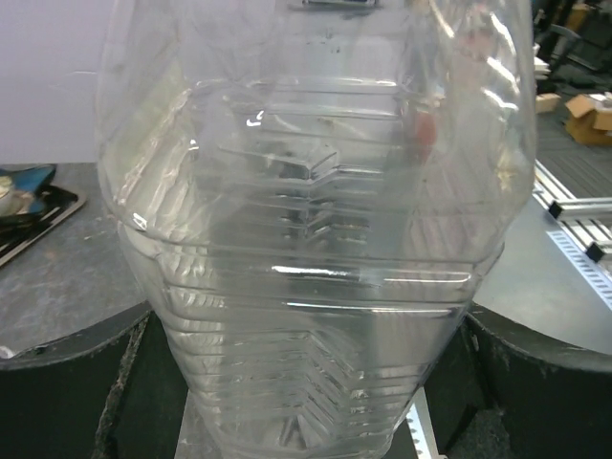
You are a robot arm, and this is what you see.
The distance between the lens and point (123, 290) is 0.536 metres.
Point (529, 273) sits 0.603 metres from the camera.
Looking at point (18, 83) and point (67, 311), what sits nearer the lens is point (67, 311).
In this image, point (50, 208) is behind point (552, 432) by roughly 0.586 metres.
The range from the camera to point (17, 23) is 0.630 metres.
